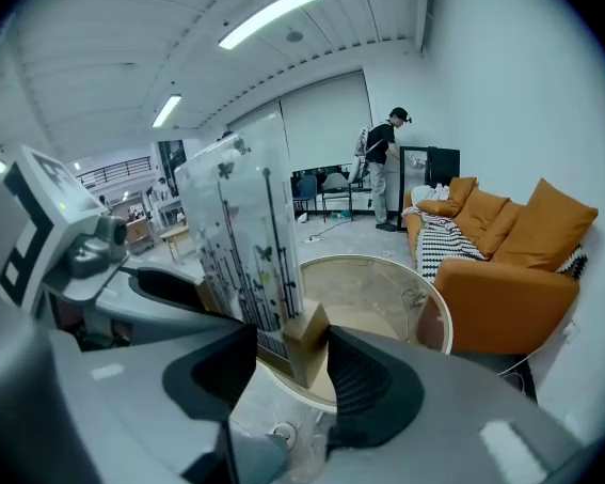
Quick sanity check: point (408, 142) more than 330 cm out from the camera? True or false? False.
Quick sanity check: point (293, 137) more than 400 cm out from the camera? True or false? False.
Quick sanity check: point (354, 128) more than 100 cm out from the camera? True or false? True.
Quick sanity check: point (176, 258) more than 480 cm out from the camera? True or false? False.
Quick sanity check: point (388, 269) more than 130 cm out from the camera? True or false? False.
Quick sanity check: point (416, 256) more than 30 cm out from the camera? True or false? True.
